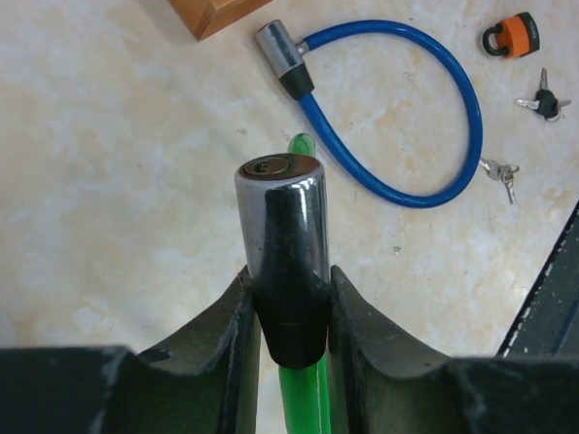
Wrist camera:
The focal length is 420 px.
Looking at this photo, would you say pixel (339, 323) is nearer to the camera than pixel (513, 166)?
Yep

What is the distance between the camera and pixel (416, 322)?
0.388 m

is pixel (571, 277) further away than 0.67 m from cam
Nope

depth from camera for pixel (473, 18)
0.463 m

